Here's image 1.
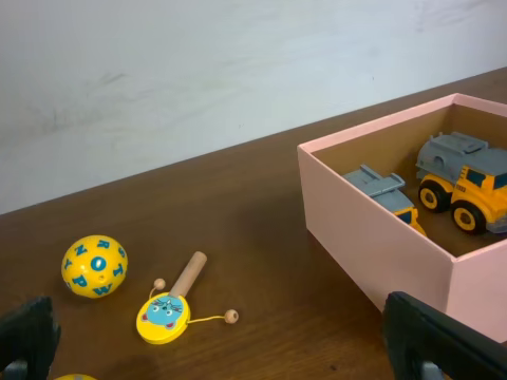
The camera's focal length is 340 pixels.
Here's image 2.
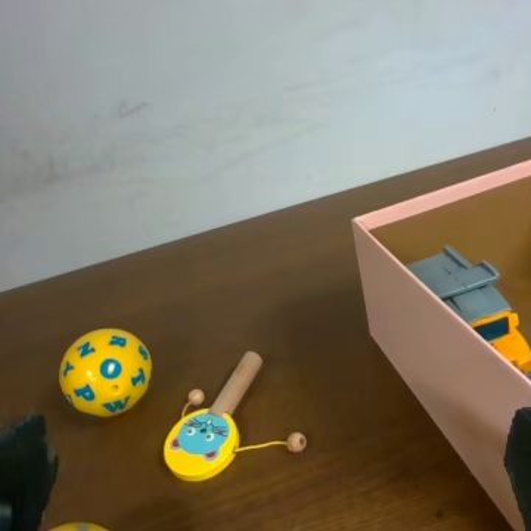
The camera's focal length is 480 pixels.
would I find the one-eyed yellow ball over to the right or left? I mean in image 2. left
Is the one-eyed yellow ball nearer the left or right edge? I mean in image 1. left
